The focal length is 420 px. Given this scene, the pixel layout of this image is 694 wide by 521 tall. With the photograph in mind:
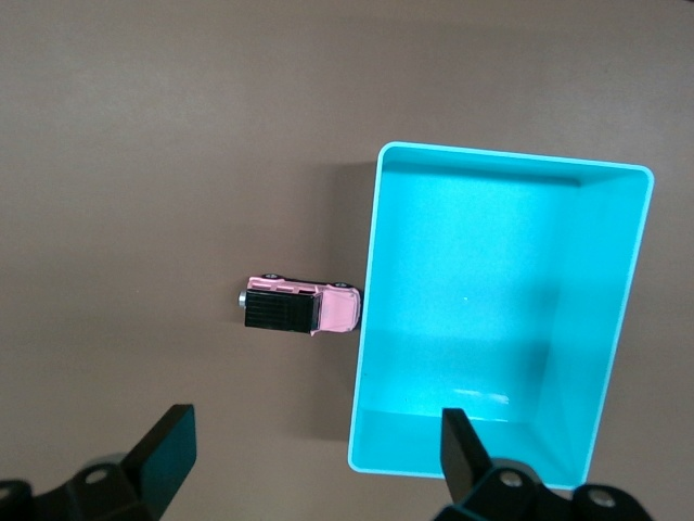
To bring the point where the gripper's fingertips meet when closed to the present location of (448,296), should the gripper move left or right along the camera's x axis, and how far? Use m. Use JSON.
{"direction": "right", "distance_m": 0.126}

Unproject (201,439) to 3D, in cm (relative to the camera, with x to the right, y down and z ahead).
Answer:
(-18.7, 22.3, 52.6)

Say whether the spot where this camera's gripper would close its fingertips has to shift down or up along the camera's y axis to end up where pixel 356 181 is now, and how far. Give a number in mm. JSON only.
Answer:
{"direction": "up", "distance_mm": 150}

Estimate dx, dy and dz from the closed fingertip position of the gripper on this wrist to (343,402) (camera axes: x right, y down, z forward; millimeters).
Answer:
(3, 112, 353)

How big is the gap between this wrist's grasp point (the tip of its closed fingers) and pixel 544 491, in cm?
8.4

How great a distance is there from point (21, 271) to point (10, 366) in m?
0.122

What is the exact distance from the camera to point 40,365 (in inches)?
20.07

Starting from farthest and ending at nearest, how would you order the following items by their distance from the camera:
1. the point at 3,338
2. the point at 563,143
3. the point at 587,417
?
the point at 3,338 > the point at 563,143 > the point at 587,417

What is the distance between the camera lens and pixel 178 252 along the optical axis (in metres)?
0.485

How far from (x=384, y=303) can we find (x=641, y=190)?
10.90 inches

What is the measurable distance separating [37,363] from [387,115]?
20.18 inches

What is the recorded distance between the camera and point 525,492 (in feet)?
0.325

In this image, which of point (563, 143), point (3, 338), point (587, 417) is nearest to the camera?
point (587, 417)

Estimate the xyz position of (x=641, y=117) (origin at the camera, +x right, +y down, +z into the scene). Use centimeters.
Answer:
(31.9, -15.8, 45.4)

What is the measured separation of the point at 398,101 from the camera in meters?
0.453

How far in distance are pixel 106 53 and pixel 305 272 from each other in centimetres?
31.8

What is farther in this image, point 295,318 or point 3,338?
point 3,338

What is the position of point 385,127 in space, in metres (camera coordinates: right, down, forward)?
(0.039, -0.147, 0.458)

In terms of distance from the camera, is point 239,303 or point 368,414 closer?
point 239,303

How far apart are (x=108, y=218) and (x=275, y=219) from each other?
0.192 meters

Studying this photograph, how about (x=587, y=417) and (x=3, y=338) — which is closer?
(x=587, y=417)

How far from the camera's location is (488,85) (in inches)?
17.69

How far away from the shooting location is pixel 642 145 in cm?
45.9

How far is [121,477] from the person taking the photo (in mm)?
107

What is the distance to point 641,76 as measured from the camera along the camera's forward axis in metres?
0.447

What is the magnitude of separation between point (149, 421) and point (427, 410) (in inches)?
13.71

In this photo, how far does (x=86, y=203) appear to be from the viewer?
0.475 m
